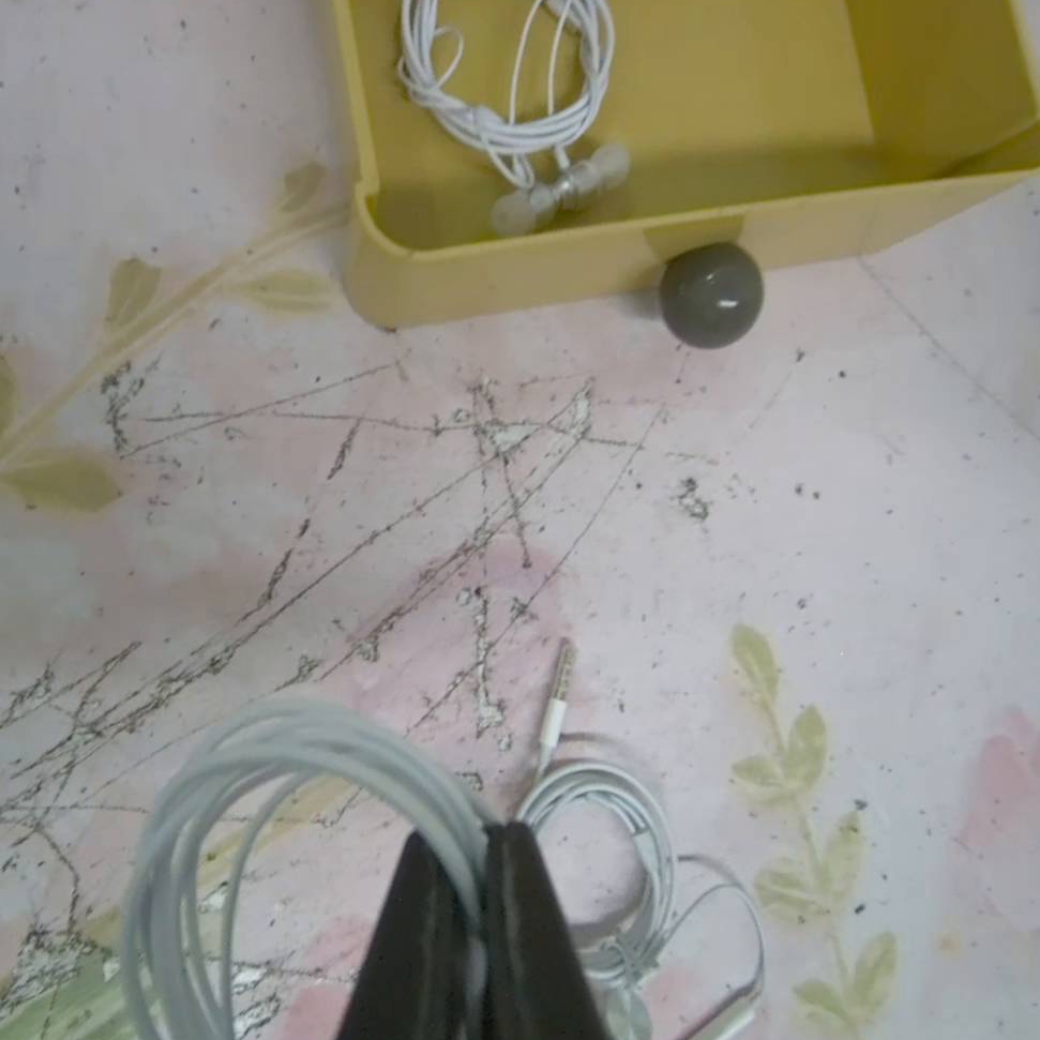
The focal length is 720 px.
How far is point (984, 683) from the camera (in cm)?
24.4
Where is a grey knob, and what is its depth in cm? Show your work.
Pixel: (711, 287)
Edges: (659, 296), (763, 296)
Size in pixels = 763 − 659 = 104 px
Actual size ≈ 2.8 cm
Distance from the camera = focal length × actual size ÷ size in pixels = 720 × 2.8 ÷ 104 = 19.4 cm
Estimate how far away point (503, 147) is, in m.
0.218
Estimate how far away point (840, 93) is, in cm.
25.8
